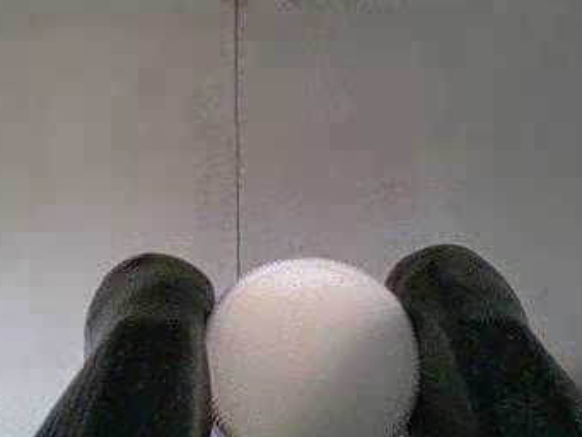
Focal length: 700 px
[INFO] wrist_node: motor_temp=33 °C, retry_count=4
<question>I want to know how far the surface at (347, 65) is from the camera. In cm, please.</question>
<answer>64.8</answer>
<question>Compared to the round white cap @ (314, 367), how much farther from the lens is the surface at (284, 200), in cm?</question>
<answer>56.4</answer>
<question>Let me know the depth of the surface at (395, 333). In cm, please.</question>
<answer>8.5</answer>
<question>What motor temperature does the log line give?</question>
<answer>33 °C</answer>
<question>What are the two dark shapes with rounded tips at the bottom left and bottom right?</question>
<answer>The gripper's fingers</answer>
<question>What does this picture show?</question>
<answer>A smooth, pale, round object sits between two dark gripper fingers, in front of a plain grey surface with a thin dark vertical line.</answer>
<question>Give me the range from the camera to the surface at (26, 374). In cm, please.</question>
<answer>64.8</answer>
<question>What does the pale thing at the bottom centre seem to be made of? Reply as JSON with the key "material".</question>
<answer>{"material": "probably plastic"}</answer>
